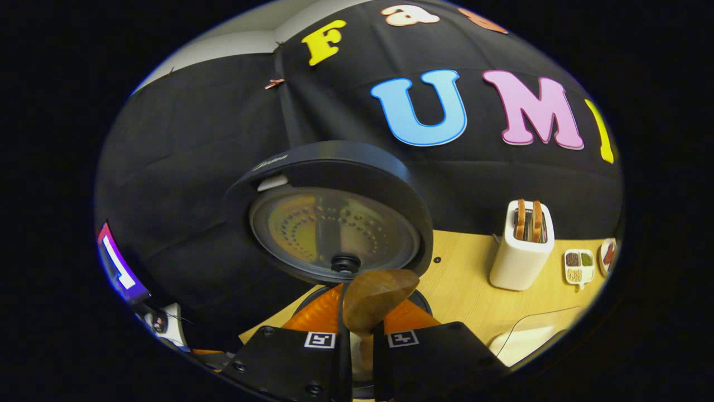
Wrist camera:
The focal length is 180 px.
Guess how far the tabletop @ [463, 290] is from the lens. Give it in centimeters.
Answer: Close to 36.4 cm.
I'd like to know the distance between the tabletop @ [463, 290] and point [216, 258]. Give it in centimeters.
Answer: That's roughly 115.0 cm.
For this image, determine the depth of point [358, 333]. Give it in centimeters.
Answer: It's roughly 7.8 cm from the lens.
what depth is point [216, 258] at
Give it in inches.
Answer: Approximately 28.9 in.
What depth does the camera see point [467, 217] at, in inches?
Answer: Around 25.1 in.
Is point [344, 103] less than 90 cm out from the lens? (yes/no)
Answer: yes
